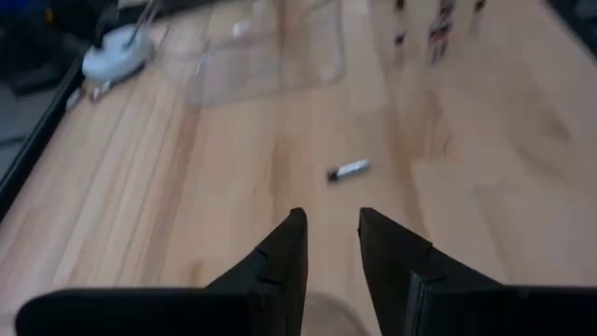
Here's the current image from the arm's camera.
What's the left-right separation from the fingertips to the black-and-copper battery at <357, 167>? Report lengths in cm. 4.6 to the right
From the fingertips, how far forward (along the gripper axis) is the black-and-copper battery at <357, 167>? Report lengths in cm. 18.6
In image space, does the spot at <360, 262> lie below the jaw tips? yes
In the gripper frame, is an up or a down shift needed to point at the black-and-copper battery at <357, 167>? down
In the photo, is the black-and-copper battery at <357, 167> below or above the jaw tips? above
